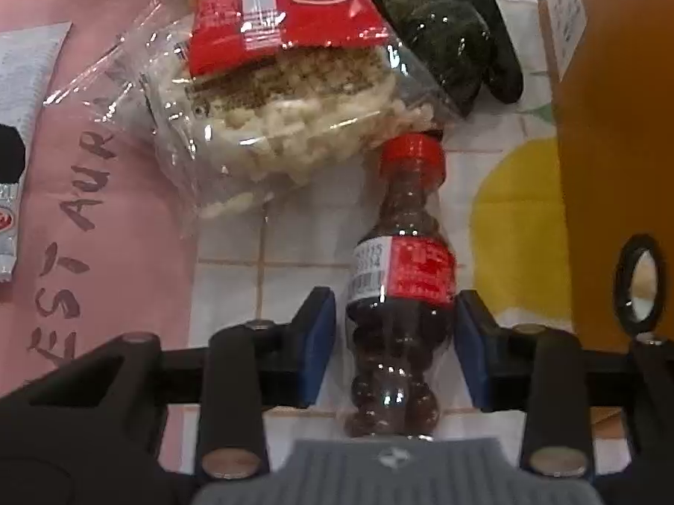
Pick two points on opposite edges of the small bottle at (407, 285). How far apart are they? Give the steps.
Physical size: about 2.6 cm
Opposite edges: (349, 284), (453, 286)
Size in pixels = sqrt((453 - 349)^2 + (286 - 284)^2) = 104 px
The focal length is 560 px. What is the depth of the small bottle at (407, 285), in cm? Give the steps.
Depth = focal length * physical size / size in pixels = 560 * 2.6 / 104 = 14.0 cm
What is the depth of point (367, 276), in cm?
13.8
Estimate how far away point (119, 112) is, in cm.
20.6
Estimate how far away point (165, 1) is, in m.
0.245
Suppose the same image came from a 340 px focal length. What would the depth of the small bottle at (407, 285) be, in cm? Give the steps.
Depth = focal length * physical size / size in pixels = 340 * 2.6 / 104 = 8.5 cm
